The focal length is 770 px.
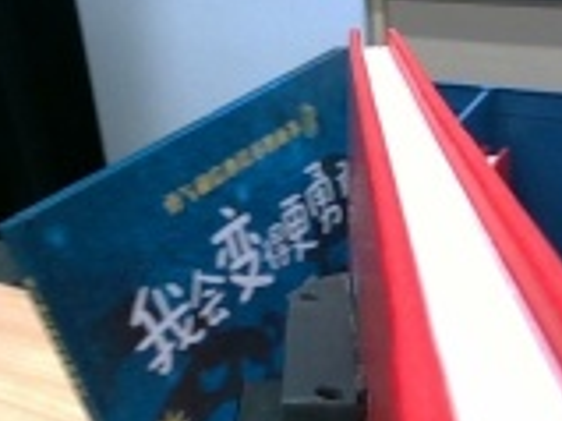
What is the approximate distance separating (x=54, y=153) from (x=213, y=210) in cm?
153.8

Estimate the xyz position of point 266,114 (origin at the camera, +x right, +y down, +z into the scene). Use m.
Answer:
(-0.005, -0.041, 0.345)

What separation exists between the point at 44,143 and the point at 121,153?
346mm

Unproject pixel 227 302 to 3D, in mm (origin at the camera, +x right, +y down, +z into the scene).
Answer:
(-21, 39, 320)

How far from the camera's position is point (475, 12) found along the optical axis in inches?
57.83

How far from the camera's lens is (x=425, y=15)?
1.52 meters

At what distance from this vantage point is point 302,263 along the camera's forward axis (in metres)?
0.36

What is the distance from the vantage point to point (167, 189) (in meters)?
0.30

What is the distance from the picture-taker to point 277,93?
35.2cm

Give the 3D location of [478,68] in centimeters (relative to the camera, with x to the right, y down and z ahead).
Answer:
(39.1, -27.5, 151.7)

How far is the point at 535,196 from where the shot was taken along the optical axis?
1.258 feet

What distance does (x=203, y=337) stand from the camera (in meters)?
0.31

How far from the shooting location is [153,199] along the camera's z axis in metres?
0.29

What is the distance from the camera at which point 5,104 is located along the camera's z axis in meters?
1.67

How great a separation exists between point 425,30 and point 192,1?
0.53 meters
